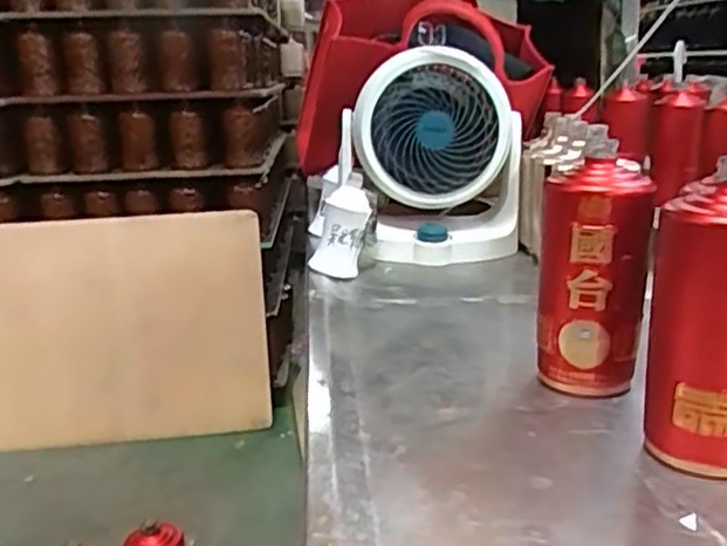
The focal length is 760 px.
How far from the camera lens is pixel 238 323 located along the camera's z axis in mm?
1933

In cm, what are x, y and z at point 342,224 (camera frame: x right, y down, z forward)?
(-2.4, -5.6, 88.6)

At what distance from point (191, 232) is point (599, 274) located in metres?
1.451

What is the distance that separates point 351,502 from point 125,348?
162.1 cm

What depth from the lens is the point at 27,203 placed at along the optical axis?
1.866m

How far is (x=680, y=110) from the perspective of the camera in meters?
1.130

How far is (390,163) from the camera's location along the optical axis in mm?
960

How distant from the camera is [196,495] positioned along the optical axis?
177.9cm

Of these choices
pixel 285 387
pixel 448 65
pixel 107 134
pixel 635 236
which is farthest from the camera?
pixel 285 387

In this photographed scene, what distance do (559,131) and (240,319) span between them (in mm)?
1139

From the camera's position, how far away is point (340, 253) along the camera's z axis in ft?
2.935

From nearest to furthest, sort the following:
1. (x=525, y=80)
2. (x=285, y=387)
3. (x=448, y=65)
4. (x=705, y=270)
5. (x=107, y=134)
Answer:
1. (x=705, y=270)
2. (x=448, y=65)
3. (x=525, y=80)
4. (x=107, y=134)
5. (x=285, y=387)

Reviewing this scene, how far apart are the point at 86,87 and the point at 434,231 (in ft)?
3.631

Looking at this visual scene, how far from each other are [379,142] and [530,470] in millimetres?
557

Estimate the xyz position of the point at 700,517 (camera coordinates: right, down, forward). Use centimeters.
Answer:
(19.3, 14.0, 42.9)

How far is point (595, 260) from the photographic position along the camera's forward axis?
55.6 cm

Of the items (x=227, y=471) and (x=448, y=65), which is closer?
(x=448, y=65)

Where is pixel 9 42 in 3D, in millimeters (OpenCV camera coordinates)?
(-781, -509, 1721)

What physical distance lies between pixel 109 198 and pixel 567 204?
151.0cm

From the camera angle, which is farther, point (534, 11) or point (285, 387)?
point (285, 387)

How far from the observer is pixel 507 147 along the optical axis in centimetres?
98.0

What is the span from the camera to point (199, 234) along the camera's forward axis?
1.886 metres

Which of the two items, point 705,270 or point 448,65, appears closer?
point 705,270
